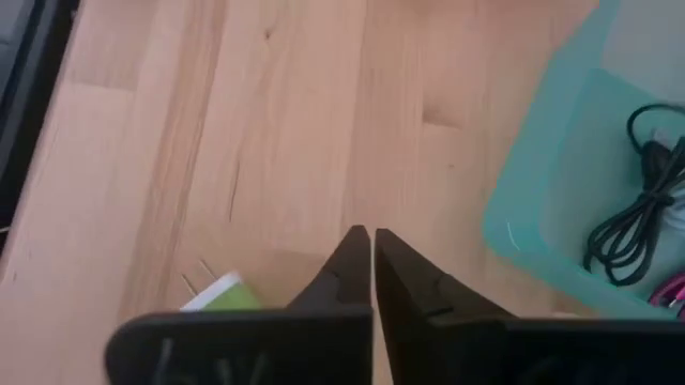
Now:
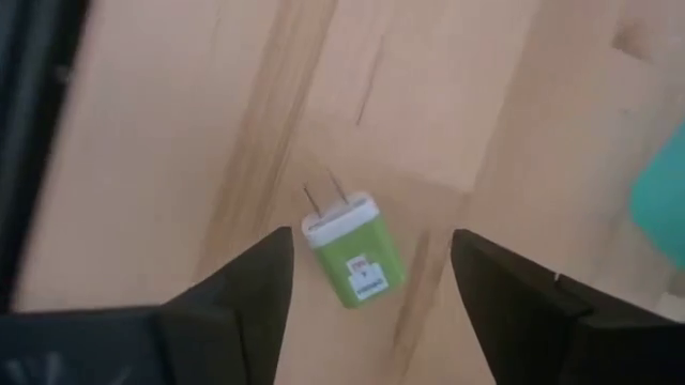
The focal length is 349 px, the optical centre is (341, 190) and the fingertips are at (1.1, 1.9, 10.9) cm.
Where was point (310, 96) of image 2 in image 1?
[189, 205]
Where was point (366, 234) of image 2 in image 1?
[218, 301]
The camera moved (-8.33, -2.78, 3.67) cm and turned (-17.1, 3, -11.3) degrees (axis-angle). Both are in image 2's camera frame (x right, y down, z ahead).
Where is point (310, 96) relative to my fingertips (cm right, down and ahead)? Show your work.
In image 1: (189, 205)
Lens distortion: small
With the camera's turn undone = (189, 205) rotated by (17.1, -3, 11.3) degrees = (170, 64)
Disparity in x = 170 - 310 = -140 px
Pixels from centre = 170 - 341 = -171 px
Depth = (focal length × move right - pixels from centre × move ahead) / disparity = (349 × (-8.33) - (-171) × 3.67) / (-140) = (-2907.17 - (-627.57)) / (-140) = -2279.6 / (-140) = 16.3 cm
Right of the camera = (x - centre x) × depth / focal length = (310 - 341) × 16.3 / 349 = -1.4 cm
Down from the camera = (y - centre y) × depth / focal length = (96 - 190) × 16.3 / 349 = -4.4 cm
From the fingertips = (right, down, depth) - fingertips = (-1.4, -4.4, 16.3) - (1.1, 1.9, 10.9) = (-2.5, -6.3, 5.4) cm
Would the fingertips close on that exact spot? no
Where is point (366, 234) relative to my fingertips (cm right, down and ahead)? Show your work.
In image 1: (218, 301)
Lens distortion: small
With the camera's turn undone = (218, 301) rotated by (17.1, -3, 11.3) degrees = (193, 168)
Disparity in x = 193 - 366 = -173 px
Pixels from centre = 193 - 341 = -148 px
Depth = (focal length × move right - pixels from centre × move ahead) / disparity = (349 × (-8.33) - (-148) × 3.67) / (-173) = (-2907.17 - (-543.16)) / (-173) = -2364.01 / (-173) = 13.7 cm
Right of the camera = (x - centre x) × depth / focal length = (366 - 341) × 13.7 / 349 = 1.0 cm
Down from the camera = (y - centre y) × depth / focal length = (234 - 190) × 13.7 / 349 = 1.7 cm
From the fingertips = (right, down, depth) - fingertips = (1.0, 1.7, 13.7) - (1.1, 1.9, 10.9) = (-0.1, -0.2, 2.8) cm
Would the fingertips close on that exact spot? no
